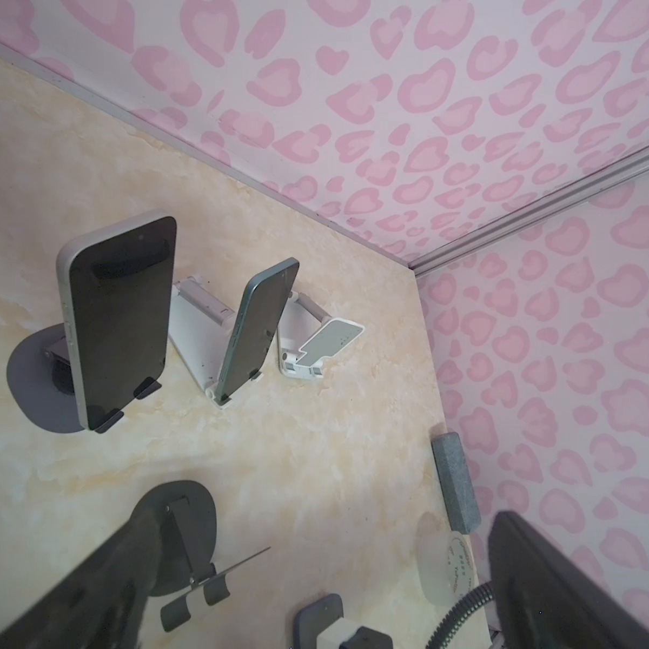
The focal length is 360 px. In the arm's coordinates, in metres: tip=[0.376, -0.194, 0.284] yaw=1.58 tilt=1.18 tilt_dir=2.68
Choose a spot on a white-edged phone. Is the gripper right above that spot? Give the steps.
White-edged phone: pixel (121, 331)
Spot straight below the gripper: (40, 531)
Offset right in the picture ≈ -0.017 m, after correcting for the viewing angle (in raw pixels, the point is right of the landing spot)
Offset up in the picture ≈ 0.102 m
Picture right, in the arm's axes = (cos(yaw), sin(yaw)) = (cos(1.58), sin(1.58)) = (-0.009, 1.000)
Picture up, in the arm's axes = (-sin(yaw), cos(yaw)) = (-1.000, -0.009)
Move = offset right × picture right + offset up × picture up = -0.017 × (-0.009, 1.000) + 0.102 × (-1.000, -0.009) = (-0.102, -0.018) m
Goal = tip + move = (0.376, -0.194) + (-0.102, -0.018) = (0.274, -0.212) m
Distance to move = √((-0.102)² + (-0.018)²) = 0.104 m
Lined up (within 0.02 m)? 0.104 ≥ 0.02, so no
